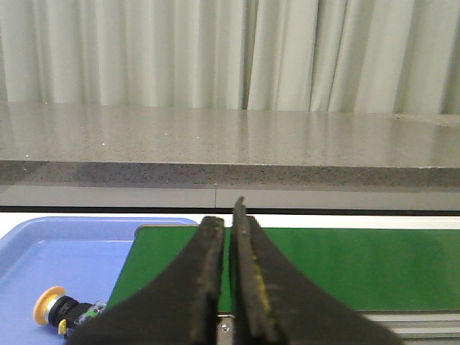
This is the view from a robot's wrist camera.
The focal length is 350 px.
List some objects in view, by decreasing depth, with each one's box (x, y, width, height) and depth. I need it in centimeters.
1. beige curtain: [0, 0, 460, 114], 115.5 cm
2. blue plastic tray: [0, 217, 196, 128], 48.6 cm
3. green board: [109, 226, 351, 85], 36.5 cm

